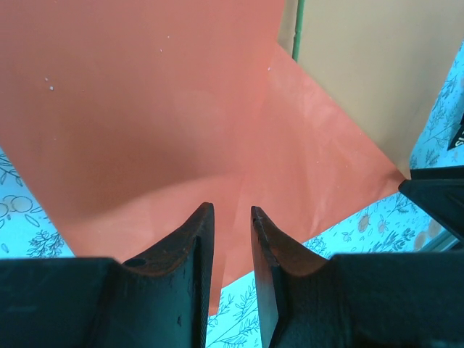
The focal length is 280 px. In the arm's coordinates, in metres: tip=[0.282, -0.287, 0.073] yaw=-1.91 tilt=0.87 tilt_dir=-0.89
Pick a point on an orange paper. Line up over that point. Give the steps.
Orange paper: at (146, 110)
Going straight down, the gripper lands at: (188, 190)
Offset right in the picture ≈ -0.027 m
Offset up in the picture ≈ 0.053 m
Picture right, in the arm's axes = (cos(yaw), sin(yaw)) = (cos(-1.91), sin(-1.91)) = (-0.333, -0.943)
Picture up, in the arm's axes = (-sin(yaw), cos(yaw)) = (0.943, -0.333)
Move = offset right * picture right + offset up * picture up = -0.027 * (-0.333, -0.943) + 0.053 * (0.943, -0.333) = (0.059, 0.008) m
New position = tip + move = (0.282, -0.287) + (0.059, 0.008) = (0.341, -0.279) m
Distance to move = sqrt(0.059^2 + 0.008^2) = 0.060 m
Lined up already (within 0.02 m)? 0.060 >= 0.02, so no
